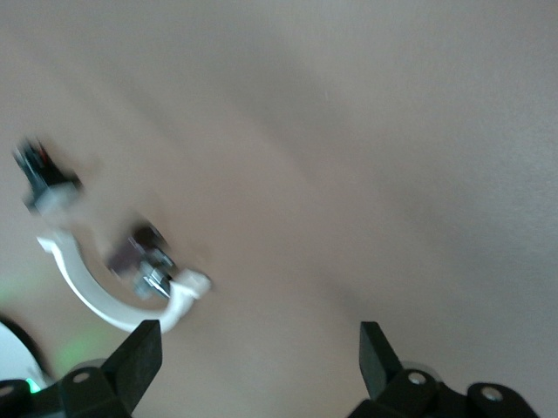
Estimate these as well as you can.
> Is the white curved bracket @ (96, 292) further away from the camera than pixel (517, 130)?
yep
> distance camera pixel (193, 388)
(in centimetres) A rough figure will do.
43 centimetres
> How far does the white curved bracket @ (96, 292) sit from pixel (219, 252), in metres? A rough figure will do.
0.18 metres
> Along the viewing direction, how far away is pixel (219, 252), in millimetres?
323 millimetres
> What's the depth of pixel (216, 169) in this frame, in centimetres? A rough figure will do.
29 centimetres
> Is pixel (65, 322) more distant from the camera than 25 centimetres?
yep
